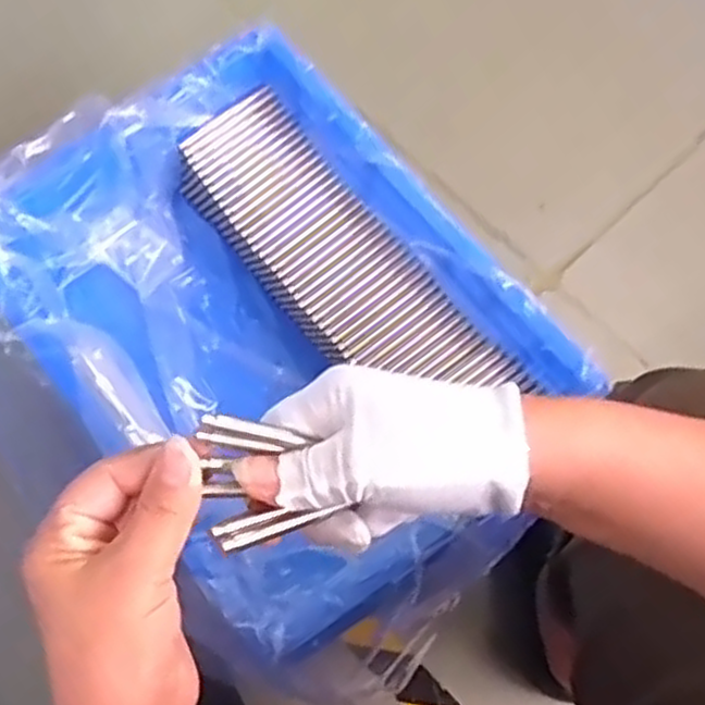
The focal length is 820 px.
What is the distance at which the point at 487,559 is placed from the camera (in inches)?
22.44

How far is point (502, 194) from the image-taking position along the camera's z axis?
161.7cm

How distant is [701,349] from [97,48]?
819mm

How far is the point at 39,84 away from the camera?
107.0 centimetres

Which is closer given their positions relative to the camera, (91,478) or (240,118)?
(91,478)

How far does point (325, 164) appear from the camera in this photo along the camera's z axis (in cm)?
70.8

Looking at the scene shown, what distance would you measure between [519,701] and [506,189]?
1.045m

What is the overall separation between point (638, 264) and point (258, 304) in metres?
0.533

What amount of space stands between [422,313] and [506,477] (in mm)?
359

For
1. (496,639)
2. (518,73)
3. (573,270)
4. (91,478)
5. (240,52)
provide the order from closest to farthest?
(91,478)
(240,52)
(496,639)
(573,270)
(518,73)

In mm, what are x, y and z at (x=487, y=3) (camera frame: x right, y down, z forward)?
(218, -571, 1485)

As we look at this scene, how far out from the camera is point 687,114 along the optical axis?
4.449 feet

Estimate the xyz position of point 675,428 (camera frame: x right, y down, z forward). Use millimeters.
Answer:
(129, 32, 343)

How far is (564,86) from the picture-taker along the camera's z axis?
1478mm

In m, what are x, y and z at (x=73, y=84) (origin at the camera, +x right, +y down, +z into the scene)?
(-0.357, -0.337, 1.072)

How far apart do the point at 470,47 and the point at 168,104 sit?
100.9 cm

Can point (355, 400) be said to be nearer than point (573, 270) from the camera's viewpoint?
Yes

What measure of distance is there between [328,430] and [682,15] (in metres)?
1.190

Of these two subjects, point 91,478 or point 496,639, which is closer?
point 91,478

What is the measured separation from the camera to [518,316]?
0.614 metres

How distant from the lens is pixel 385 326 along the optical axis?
671 millimetres

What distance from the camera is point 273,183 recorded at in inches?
27.80

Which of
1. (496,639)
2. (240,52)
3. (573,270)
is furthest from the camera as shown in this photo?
(573,270)
